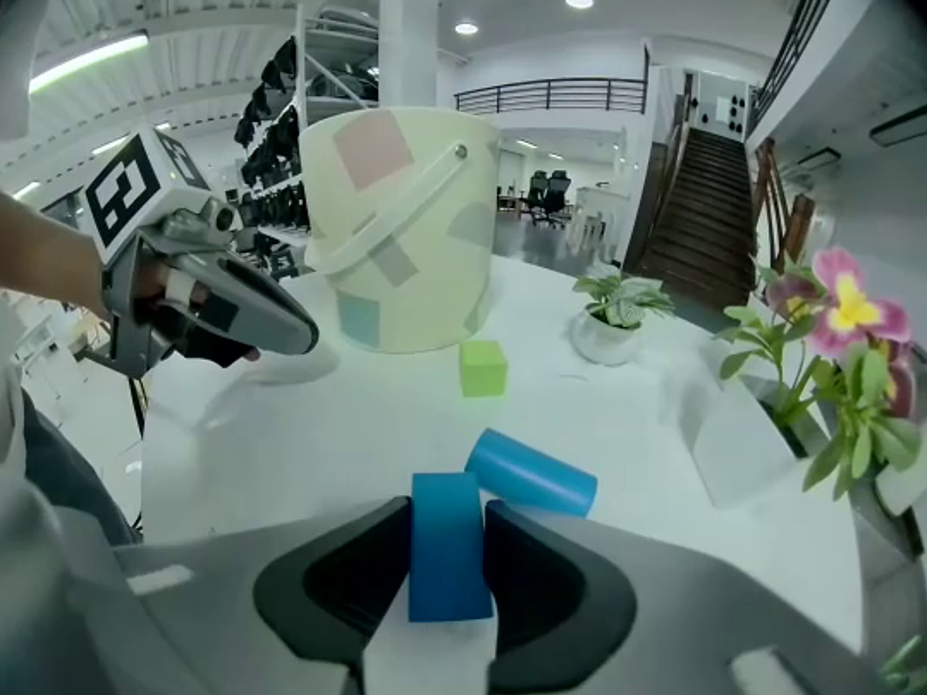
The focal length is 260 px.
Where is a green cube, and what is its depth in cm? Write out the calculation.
Location: (482, 367)
Opposite edges: (484, 341), (484, 396)
Size in the image = 396 - 341 = 55 px
Actual size ≈ 3.9 cm
Distance = focal length × actual size / size in the image = 260 × 3.9 / 55 = 18.4 cm
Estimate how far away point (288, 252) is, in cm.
126.6
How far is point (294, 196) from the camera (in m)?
1.195
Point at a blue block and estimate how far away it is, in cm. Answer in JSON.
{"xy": [449, 544], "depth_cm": 9.7}
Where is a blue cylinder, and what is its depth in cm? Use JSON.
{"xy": [532, 473], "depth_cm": 11.3}
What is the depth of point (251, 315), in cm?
13.5
